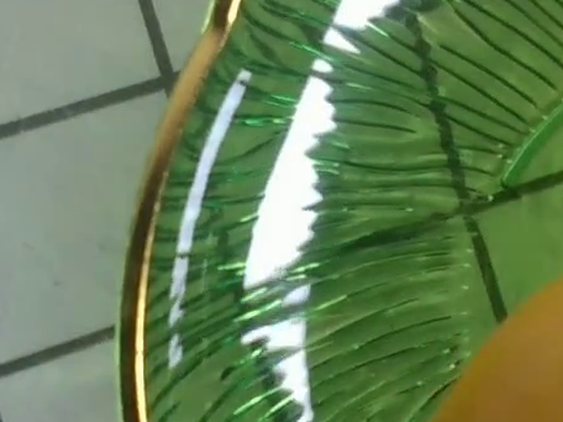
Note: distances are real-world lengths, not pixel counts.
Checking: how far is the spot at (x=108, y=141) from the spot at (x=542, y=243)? Approx. 8.8 centimetres
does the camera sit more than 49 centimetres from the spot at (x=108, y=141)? Nope
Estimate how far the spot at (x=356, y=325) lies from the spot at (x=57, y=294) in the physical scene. Approx. 5.6 centimetres
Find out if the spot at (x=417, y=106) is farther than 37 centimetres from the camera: Nope
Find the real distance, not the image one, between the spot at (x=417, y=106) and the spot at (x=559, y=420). Approx. 12.3 centimetres
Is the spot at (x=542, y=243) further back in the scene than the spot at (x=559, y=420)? Yep
